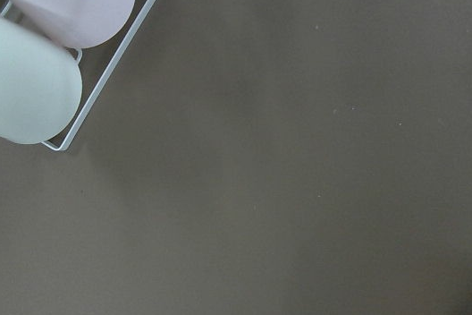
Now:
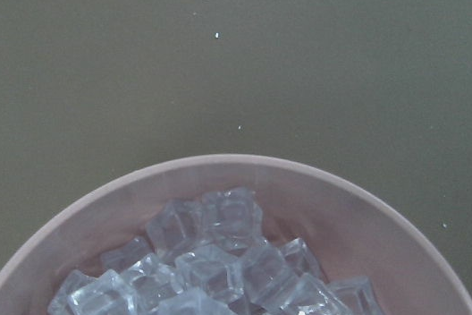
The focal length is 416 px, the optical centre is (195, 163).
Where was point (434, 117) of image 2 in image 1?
out of view
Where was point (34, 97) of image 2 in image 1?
[412, 216]
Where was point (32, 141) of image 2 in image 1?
[407, 247]
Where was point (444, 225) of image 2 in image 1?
out of view
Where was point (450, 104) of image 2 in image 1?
out of view
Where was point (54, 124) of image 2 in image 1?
[423, 237]
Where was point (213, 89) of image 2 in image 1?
out of view
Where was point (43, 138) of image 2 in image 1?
[415, 246]
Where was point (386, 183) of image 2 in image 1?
out of view
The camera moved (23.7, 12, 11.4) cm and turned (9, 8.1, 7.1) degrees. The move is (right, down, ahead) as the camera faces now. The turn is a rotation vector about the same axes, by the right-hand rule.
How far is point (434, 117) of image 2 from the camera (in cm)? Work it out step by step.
Match in image 1: out of view, so can't triangulate
Depth by eye ≈ 26.7 cm
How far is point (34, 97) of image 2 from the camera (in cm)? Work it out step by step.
Match in image 1: (412, 216)
Lens distortion: small
Corrected for the turn = (412, 216) rotated by (-9, -8.1, -7.1) degrees = (355, 256)
Shift in x = 355 - 34 = 321 px
Pixels from centre = 355 - 195 = 160 px
Depth = (focal length · move right - pixels from centre · move ahead) / shift = (416 · 23.7 - 160 · 11.4) / 321 = (9859.2 - 1824) / 321 = 8035.2 / 321 = 25.0 cm
